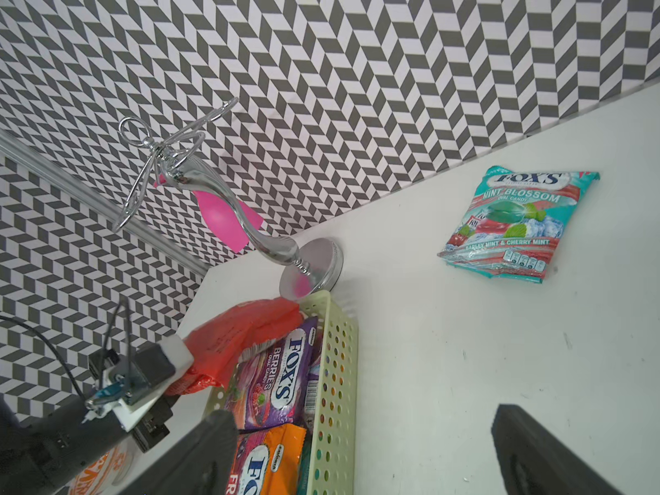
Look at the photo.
> For this image, determine the depth of the spot at 507,18. [cm] Round it. Number only.
34
> What's the length of the vector from the spot at 373,410 to the red bag at 239,334, in cm? Round it. Number only.
18
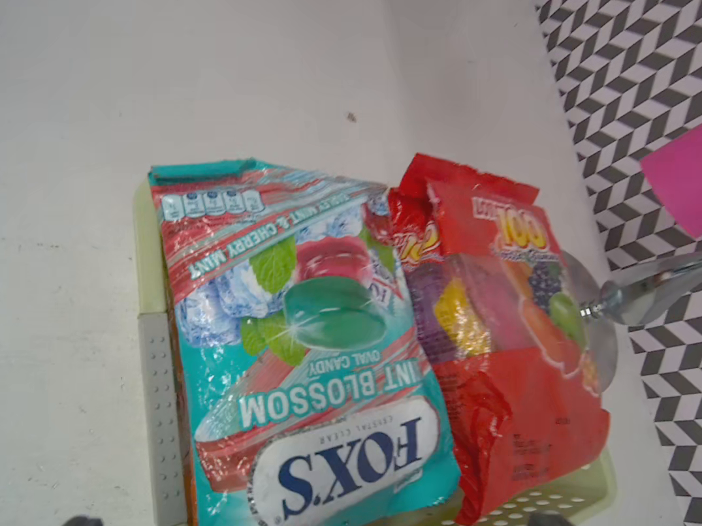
> For this image, determine the depth of the red bag at 525,412. [cm] Round it. Number only.
24
> What's the length of the vector from the red bag at 525,412 to the teal bag at 308,358, in cm? Round it. Number only.
13
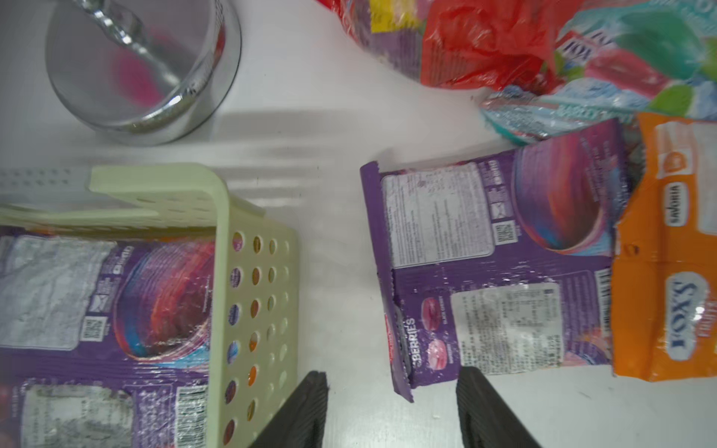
> For this image, determine the depth of the orange bag at 667,271. [cm] Round it. Number only.
13
> What's the length of the vector from the spot at 582,81 to the spot at 152,336, in cm? Round it. Number only.
29
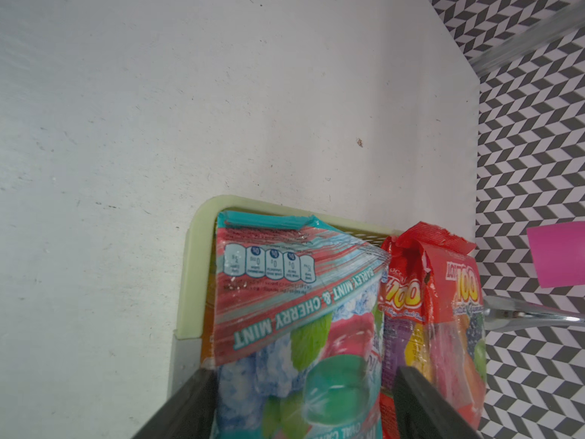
> For this image, determine the depth of the basket at 189,269. [cm] Round it. Number only.
11
> What's the length of the vector from the basket at 189,269 to the spot at 549,146, in cm? Round it. Number only.
64
